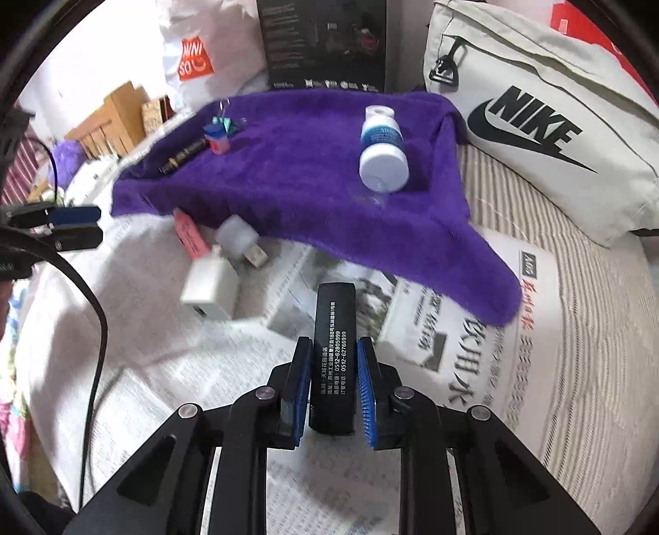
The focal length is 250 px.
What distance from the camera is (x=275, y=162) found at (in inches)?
8.45

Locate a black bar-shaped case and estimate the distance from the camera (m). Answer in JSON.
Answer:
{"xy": [335, 325], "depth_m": 0.122}

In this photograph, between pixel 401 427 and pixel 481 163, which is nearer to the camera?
pixel 401 427

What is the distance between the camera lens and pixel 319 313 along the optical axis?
0.417 feet

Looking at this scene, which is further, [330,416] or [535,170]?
[535,170]

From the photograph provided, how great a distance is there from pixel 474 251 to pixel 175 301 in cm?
18.6

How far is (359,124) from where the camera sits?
0.25m

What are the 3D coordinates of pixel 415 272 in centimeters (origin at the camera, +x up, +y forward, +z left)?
(0.4, 14.1, -4.6)

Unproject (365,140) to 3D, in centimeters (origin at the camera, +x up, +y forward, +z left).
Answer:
(11.1, 17.8, -2.4)

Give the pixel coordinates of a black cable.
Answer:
(103, 333)

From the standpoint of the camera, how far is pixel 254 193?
0.468 feet

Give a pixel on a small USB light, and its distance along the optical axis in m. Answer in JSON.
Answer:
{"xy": [239, 241], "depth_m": 0.146}

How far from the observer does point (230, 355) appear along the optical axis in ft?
0.42

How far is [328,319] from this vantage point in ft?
0.41

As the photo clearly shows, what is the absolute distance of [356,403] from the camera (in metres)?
0.10

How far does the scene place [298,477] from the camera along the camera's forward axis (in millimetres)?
90

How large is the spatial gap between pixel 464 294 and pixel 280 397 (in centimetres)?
11.0

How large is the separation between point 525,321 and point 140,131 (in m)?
1.10

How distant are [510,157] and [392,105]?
0.14 metres

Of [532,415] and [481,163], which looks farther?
[481,163]
